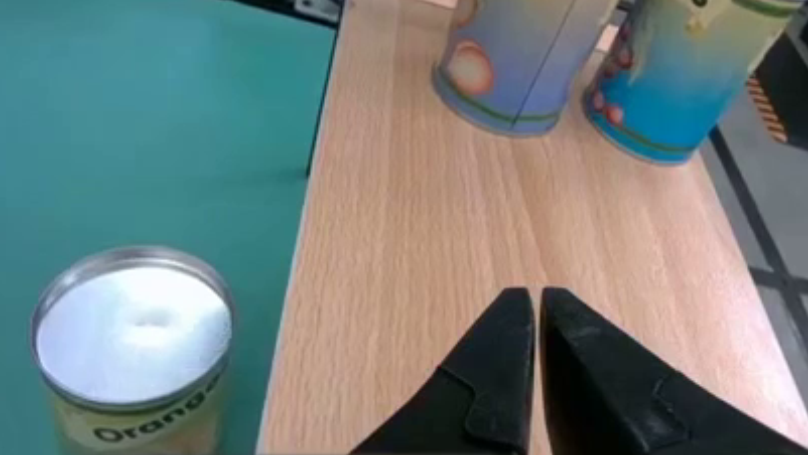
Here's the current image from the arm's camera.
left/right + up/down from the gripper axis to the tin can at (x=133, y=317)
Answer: 5.6 inches left, 2.6 inches down.
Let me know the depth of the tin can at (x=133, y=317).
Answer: Approximately 9.6 inches.
